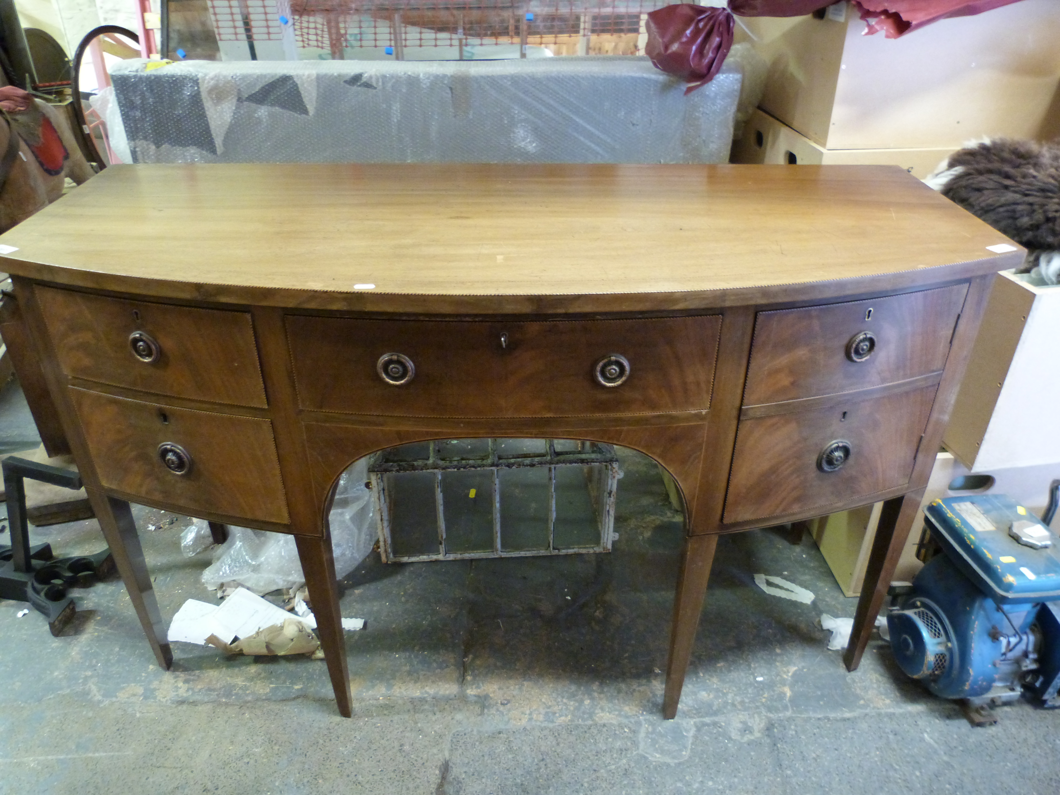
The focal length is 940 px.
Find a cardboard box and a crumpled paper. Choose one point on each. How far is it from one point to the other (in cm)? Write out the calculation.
Cardboard box: pixel (805, 151), depth ≈ 214.3 cm
Crumpled paper: pixel (846, 629), depth ≈ 206.8 cm
Difference across the image ≈ 107.2 cm
Depth difference = 214.3 - 206.8 = 7.5 cm
Total distance = √(difference across the image² + depth difference²) = √(107.2² + 7.5²) = 107.5 cm
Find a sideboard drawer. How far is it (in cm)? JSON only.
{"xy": [503, 366], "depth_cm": 147.5}
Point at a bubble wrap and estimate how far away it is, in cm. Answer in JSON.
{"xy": [422, 113], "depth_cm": 216.1}
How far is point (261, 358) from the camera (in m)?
1.490
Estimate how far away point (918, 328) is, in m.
1.536
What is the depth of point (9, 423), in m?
2.809
